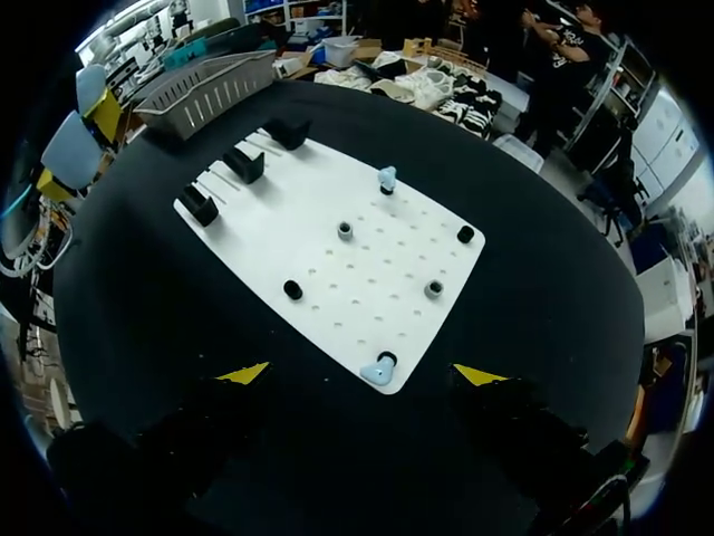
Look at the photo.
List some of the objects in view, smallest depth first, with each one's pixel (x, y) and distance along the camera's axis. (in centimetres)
1. light blue plastic part: [379, 373]; 11.9 cm
2. black plastic holder: [203, 209]; 15.7 cm
3. light blue plastic part: [386, 176]; 16.9 cm
4. white pegboard: [360, 271]; 17.5 cm
5. black plastic holder: [248, 170]; 18.0 cm
6. black plastic holder: [290, 137]; 19.9 cm
7. white plastic bin: [509, 143]; 105.3 cm

